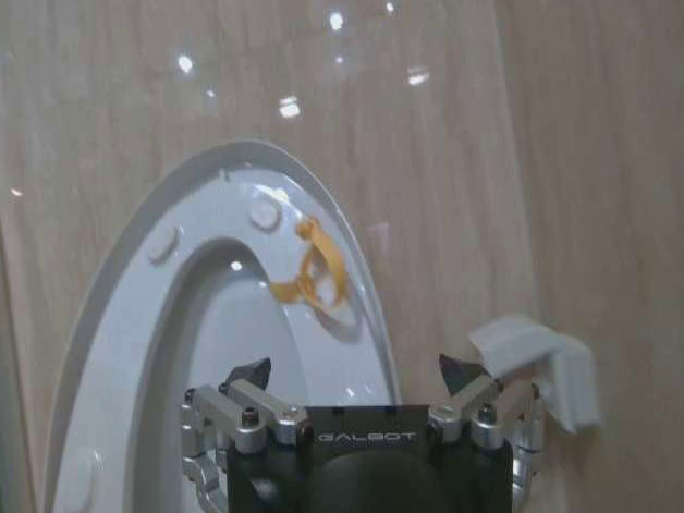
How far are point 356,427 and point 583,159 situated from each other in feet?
1.594

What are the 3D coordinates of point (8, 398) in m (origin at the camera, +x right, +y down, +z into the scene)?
(-0.669, 0.213, 0.713)

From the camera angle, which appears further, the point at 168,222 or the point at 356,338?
the point at 168,222

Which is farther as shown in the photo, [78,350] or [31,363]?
[31,363]

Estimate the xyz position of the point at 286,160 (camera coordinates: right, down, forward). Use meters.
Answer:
(-0.066, -0.088, 0.434)

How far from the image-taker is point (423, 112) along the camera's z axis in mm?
675

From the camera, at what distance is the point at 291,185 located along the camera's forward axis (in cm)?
42.4

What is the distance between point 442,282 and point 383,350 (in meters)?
0.356

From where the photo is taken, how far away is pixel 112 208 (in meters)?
0.717

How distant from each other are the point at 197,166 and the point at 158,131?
1.031ft

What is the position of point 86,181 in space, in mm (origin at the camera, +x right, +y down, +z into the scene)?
(-519, -115, 724)

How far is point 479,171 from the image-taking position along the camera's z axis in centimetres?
66.6

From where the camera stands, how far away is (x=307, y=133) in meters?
0.691

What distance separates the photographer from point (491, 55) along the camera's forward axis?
2.179ft

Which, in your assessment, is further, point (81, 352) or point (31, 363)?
point (31, 363)

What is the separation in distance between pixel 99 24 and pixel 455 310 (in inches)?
32.86

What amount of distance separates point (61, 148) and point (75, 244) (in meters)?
0.151

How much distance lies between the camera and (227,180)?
1.510 ft

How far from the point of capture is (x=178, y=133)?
0.707 meters

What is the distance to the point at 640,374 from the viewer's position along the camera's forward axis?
416 mm

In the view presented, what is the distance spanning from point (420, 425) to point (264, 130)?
63.3cm

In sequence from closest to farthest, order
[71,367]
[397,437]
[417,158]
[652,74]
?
[397,437] → [652,74] → [71,367] → [417,158]

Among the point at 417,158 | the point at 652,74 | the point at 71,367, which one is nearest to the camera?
the point at 652,74
